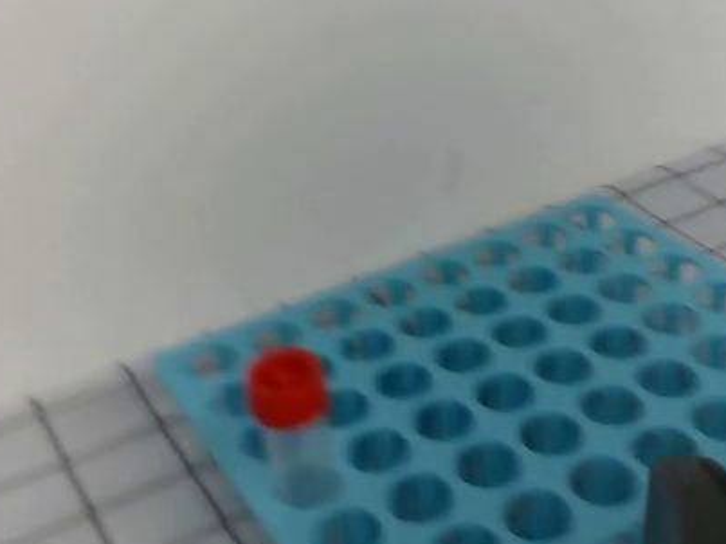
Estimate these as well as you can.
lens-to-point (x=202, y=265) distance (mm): 600
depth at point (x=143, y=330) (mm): 601
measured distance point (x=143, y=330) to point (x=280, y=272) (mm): 81
